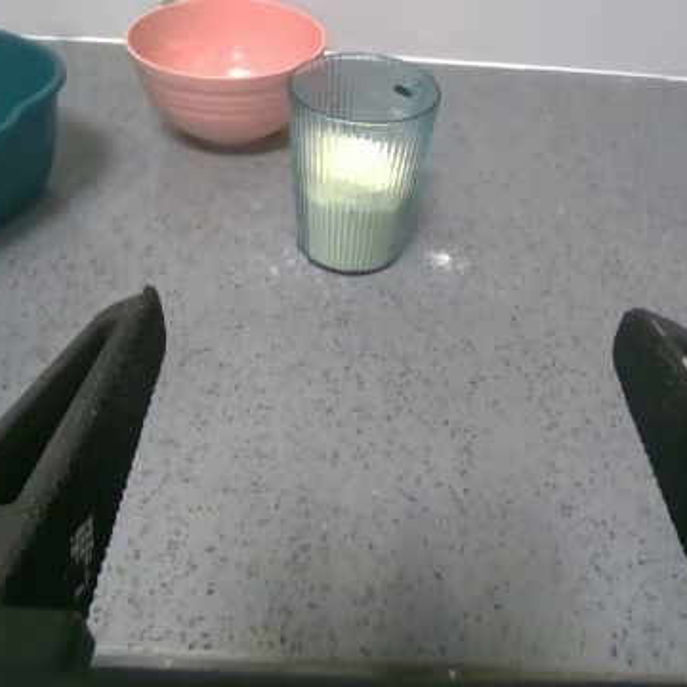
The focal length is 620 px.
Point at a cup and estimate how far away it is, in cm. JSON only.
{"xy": [361, 163], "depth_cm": 32.9}
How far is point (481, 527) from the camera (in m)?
0.283
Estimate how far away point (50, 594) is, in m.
0.073
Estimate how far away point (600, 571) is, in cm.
27.2
